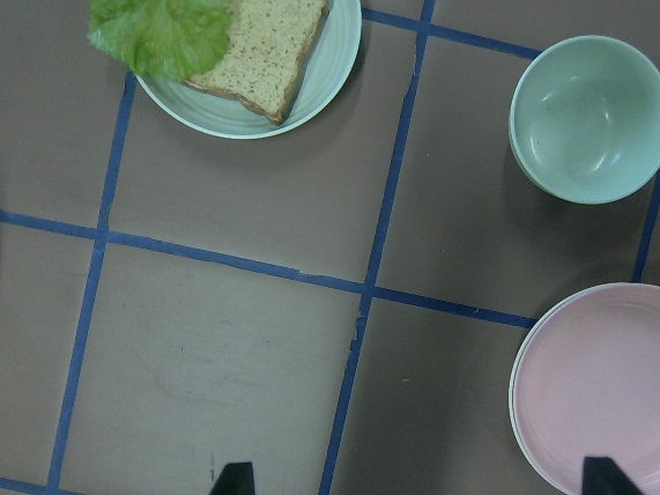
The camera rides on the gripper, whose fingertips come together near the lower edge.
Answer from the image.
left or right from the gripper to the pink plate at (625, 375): right
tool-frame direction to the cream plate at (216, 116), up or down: up
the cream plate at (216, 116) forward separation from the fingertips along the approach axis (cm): 32
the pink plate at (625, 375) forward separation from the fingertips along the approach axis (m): 0.33
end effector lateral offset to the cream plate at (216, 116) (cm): 15 left
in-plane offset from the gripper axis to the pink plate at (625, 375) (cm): 22 right, 7 down
